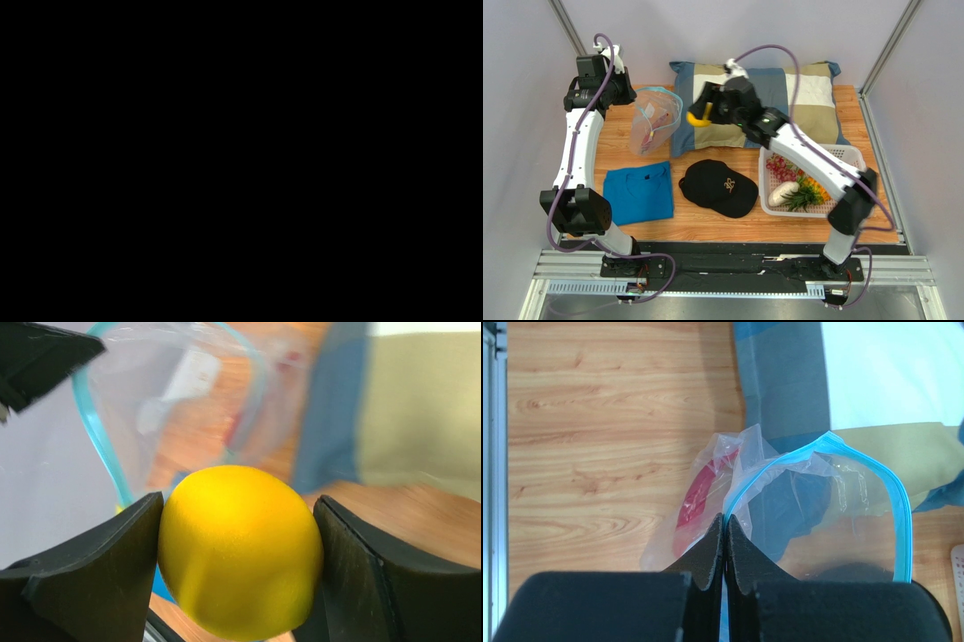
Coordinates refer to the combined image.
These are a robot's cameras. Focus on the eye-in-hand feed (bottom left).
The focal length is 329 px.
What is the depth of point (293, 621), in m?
0.11
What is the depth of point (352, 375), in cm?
31.2
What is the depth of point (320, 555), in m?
0.12
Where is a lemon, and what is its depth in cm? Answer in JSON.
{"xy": [240, 551], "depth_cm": 10.7}
